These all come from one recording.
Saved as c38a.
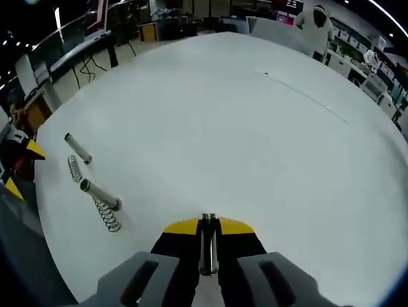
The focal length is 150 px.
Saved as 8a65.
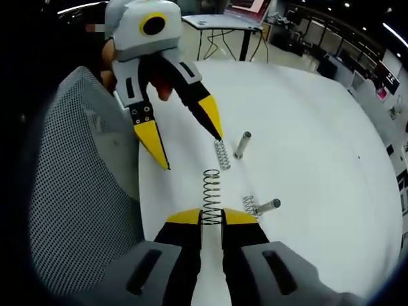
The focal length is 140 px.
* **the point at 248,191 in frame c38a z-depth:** 15.4 cm.
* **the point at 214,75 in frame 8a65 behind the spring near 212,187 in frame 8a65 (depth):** 17.3 cm.
